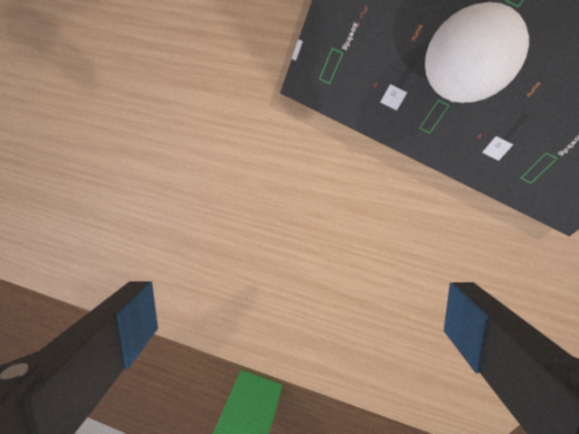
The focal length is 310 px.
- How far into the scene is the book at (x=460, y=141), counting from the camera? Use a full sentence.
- The camera sees the book at (x=460, y=141) at a depth of 19.1 cm.
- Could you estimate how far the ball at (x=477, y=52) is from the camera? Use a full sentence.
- The camera is separated from the ball at (x=477, y=52) by 13.2 cm.
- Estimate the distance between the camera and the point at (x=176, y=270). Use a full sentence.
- In this image, the depth of the point at (x=176, y=270) is roughly 35.8 cm.
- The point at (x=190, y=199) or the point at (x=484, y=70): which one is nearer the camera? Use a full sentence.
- Comparing how far the point at (x=190, y=199) and the point at (x=484, y=70) are from the camera, the nearer is the point at (x=484, y=70).
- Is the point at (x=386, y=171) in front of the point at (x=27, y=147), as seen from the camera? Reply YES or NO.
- YES
